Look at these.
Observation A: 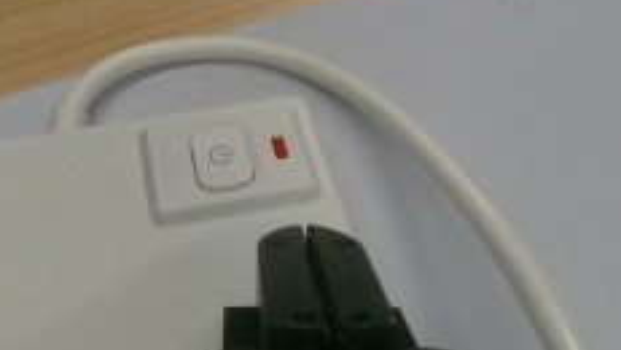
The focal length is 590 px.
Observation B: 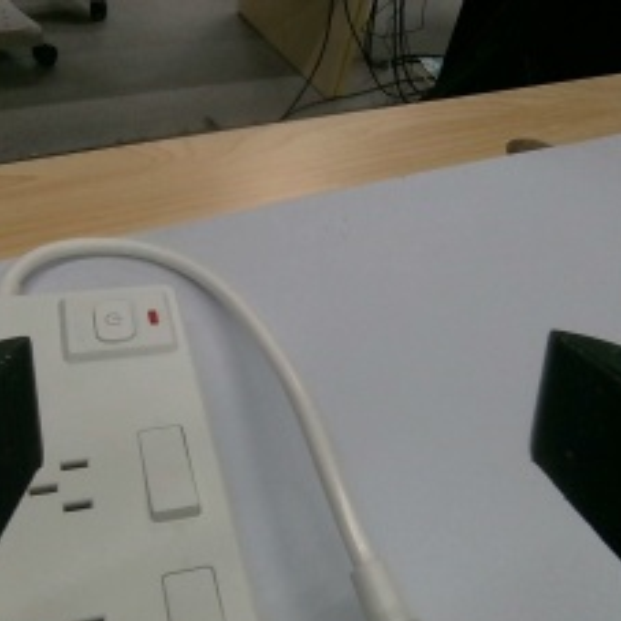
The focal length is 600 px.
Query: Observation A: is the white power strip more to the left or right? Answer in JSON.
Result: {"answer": "left"}
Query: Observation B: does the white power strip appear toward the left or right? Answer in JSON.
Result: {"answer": "left"}
